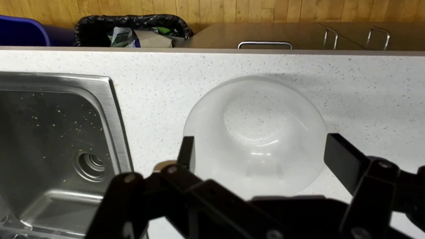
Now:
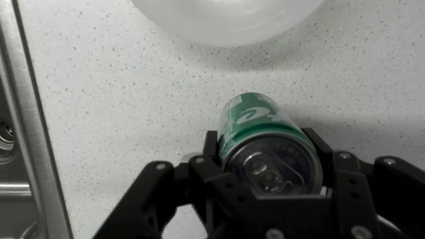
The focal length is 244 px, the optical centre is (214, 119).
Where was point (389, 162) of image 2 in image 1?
on the gripper
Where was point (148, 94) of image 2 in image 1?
hidden
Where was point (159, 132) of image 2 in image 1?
hidden
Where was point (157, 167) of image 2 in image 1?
on the gripper
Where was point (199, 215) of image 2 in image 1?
on the gripper
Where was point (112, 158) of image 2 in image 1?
hidden
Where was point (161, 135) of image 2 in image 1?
hidden
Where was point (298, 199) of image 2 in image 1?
on the gripper
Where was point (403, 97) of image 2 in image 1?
hidden
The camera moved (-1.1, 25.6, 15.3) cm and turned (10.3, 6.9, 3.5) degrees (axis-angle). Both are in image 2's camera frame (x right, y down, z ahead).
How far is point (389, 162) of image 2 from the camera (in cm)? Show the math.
Match in image 1: it moves with the camera, so can't triangulate
Depth: about 11.7 cm
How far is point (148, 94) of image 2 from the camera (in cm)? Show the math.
Match in image 1: hidden, so can't triangulate
Depth: about 30.3 cm
